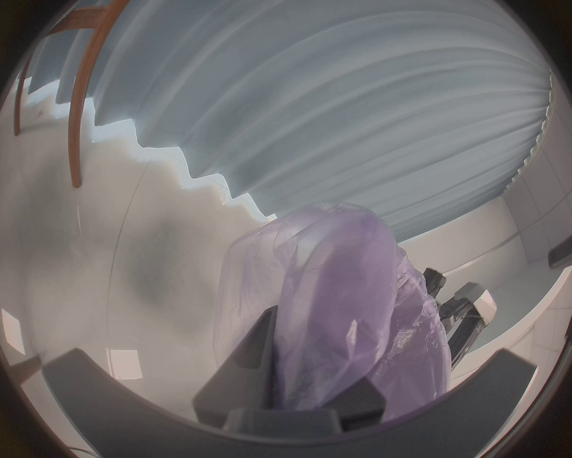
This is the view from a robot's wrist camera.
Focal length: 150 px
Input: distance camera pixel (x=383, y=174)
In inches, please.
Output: about 26.1 inches
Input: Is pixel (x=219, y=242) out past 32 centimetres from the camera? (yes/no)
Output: yes
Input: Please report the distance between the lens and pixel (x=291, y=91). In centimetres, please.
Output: about 31.5 centimetres
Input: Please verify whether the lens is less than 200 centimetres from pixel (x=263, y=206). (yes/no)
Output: yes
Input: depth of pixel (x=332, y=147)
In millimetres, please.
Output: about 545 millimetres
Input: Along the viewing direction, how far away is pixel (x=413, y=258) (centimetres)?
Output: about 167.8 centimetres
